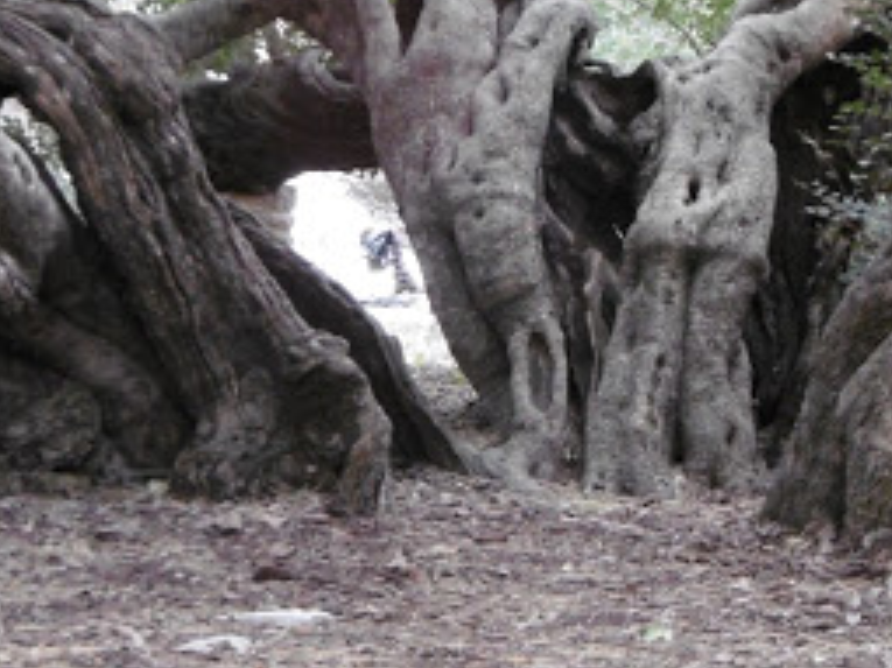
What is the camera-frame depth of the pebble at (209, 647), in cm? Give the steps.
Opposite edges: (175, 650), (253, 643)
Physical size across the line of sight ≈ 18.2 cm
Size in the image = √((253 - 175)² + (650 - 643)²) = 78 px
Focal length ≈ 1610 px
Distance = focal length · physical size / size in the image = 1610 · 18.2 / 78 = 375.7 cm
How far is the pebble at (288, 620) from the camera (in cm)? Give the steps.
Opposite edges: (231, 619), (333, 619)
Physical size across the line of sight ≈ 25.8 cm
Size in the image = 333 - 231 = 102 px
Distance = focal length · physical size / size in the image = 1610 · 25.8 / 102 = 407.2 cm
